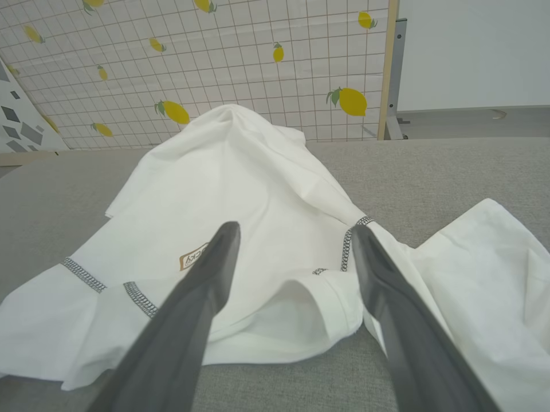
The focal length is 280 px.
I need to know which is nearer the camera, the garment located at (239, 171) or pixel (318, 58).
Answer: Between the garment located at (239, 171) and pixel (318, 58), the one closer to the camera is the garment located at (239, 171).
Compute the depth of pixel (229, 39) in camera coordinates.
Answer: Along the camera's viewing axis, pixel (229, 39) is 30.8in out.
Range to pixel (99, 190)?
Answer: From the lens, pixel (99, 190) is about 15.8in away.
